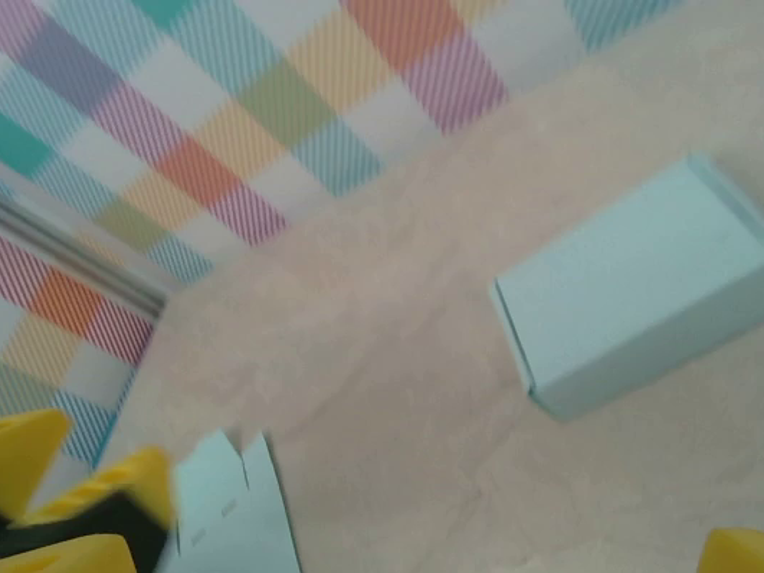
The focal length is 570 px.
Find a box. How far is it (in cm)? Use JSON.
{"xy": [681, 267], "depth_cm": 31.1}
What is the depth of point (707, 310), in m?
0.298
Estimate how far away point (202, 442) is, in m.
0.618
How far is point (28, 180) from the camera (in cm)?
79.0
